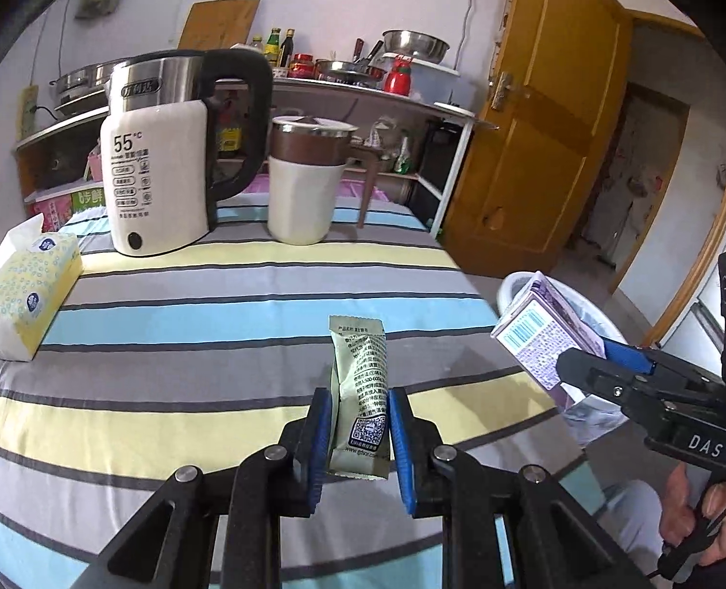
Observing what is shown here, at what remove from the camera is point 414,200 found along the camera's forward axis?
133.9cm

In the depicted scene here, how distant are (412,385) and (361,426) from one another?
10.2 cm

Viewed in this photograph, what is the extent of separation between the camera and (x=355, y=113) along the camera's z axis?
3.813 feet

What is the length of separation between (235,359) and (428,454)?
157 millimetres

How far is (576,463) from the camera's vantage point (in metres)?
0.163

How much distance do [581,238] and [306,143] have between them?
10.731ft

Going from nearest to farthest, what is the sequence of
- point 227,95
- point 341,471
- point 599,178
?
1. point 341,471
2. point 227,95
3. point 599,178

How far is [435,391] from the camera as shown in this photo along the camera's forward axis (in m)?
0.202

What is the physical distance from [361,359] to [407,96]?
981 millimetres

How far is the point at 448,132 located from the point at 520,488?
1.425 meters

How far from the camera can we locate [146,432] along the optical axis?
128 mm

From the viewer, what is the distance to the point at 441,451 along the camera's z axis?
0.240 ft

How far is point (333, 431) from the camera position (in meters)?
0.110

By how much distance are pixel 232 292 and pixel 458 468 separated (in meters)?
0.231

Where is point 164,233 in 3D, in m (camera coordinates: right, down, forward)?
(-0.210, -0.070, 0.260)

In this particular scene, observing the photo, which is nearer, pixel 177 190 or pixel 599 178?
pixel 177 190

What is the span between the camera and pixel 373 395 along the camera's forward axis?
0.115 meters

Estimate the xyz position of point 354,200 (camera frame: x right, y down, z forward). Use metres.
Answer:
(-0.014, -0.153, 0.465)

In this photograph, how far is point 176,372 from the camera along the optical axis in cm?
16.8

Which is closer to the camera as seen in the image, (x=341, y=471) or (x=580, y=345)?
(x=341, y=471)

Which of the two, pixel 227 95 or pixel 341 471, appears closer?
pixel 341 471

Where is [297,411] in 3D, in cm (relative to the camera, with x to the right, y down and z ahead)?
(-4.0, 7.1, 16.9)

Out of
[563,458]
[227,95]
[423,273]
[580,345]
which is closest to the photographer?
[580,345]
